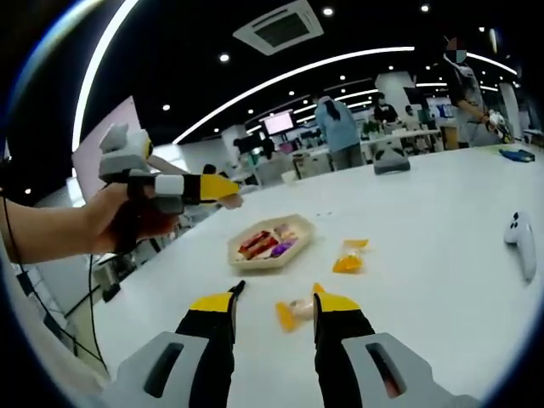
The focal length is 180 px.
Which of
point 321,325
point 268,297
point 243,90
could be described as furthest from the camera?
point 243,90

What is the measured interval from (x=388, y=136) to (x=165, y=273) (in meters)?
3.219

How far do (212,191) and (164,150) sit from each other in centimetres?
540.3

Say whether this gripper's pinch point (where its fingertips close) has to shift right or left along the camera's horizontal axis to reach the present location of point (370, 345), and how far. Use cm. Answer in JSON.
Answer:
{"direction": "right", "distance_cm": 2.4}

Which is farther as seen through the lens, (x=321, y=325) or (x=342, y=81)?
(x=342, y=81)

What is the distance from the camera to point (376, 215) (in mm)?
374

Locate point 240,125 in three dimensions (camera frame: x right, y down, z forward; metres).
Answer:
(-1.061, -2.567, 4.907)

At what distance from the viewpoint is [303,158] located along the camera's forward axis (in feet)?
8.733

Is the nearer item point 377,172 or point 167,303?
point 167,303

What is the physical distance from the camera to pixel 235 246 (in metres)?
0.443

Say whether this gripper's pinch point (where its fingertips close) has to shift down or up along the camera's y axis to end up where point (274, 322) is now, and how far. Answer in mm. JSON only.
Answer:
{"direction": "down", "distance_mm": 97}

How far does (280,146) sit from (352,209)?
8.851 ft

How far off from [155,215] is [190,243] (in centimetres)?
52.4

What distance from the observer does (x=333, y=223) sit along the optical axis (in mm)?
419

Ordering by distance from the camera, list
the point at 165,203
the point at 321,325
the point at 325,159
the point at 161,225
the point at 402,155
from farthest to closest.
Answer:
the point at 325,159
the point at 402,155
the point at 161,225
the point at 165,203
the point at 321,325

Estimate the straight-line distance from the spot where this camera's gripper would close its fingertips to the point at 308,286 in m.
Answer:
0.149

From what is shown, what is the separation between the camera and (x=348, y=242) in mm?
297

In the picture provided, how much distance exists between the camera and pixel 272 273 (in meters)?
0.323

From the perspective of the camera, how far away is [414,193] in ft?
1.291

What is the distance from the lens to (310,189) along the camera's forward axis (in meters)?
0.789

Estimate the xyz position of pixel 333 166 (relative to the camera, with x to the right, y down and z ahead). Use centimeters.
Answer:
(87.3, -66.9, 254.7)

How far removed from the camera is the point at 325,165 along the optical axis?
8.511ft

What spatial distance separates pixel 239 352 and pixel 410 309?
0.216 meters

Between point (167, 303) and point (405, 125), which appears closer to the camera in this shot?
point (167, 303)

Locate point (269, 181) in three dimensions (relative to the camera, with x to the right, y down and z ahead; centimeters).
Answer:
(-7.4, -38.6, 235.7)

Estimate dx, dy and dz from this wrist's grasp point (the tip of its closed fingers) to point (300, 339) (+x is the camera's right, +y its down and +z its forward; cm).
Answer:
(1.8, 9.8, 4.5)

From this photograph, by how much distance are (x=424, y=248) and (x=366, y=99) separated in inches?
240.64
